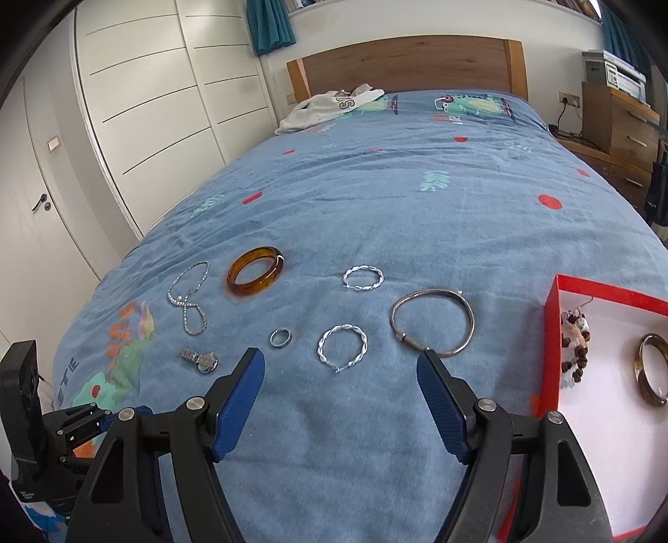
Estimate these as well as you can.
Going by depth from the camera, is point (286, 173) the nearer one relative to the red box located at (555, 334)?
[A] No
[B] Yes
A
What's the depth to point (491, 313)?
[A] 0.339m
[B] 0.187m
B
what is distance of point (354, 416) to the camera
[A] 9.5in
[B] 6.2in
B
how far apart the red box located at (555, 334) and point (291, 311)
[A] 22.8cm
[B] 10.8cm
A
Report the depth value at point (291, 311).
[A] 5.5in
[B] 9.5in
B
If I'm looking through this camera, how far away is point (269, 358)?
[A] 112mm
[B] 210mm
B
